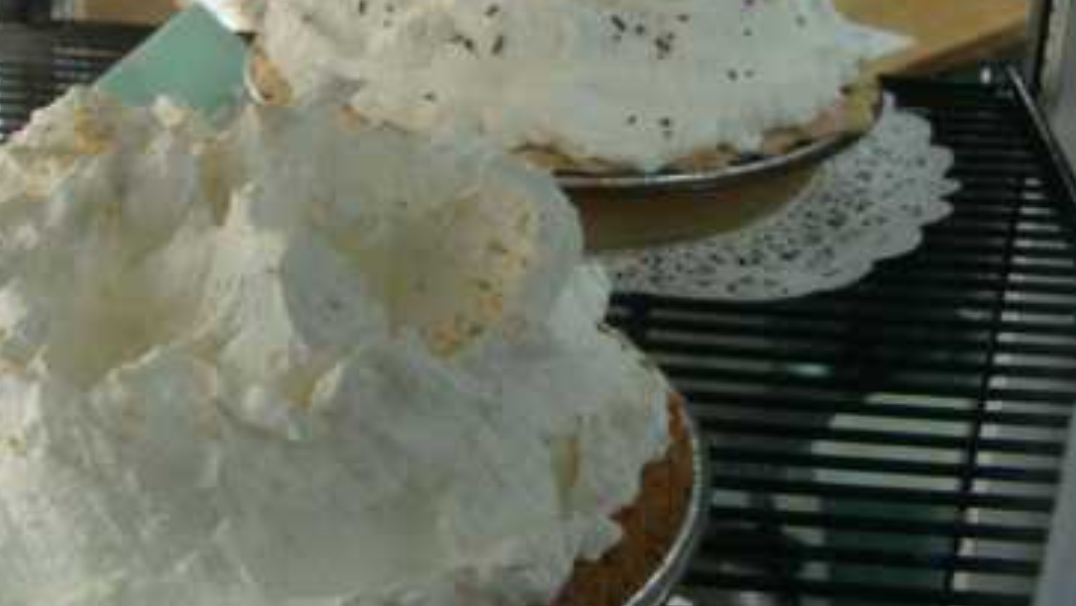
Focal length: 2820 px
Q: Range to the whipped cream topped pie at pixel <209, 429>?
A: Roughly 67.6 cm
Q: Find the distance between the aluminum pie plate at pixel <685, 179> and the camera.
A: Roughly 96.0 cm
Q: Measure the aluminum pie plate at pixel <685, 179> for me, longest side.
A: Roughly 21.9 cm
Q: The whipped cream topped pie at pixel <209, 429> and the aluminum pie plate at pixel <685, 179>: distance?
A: Roughly 32.7 cm
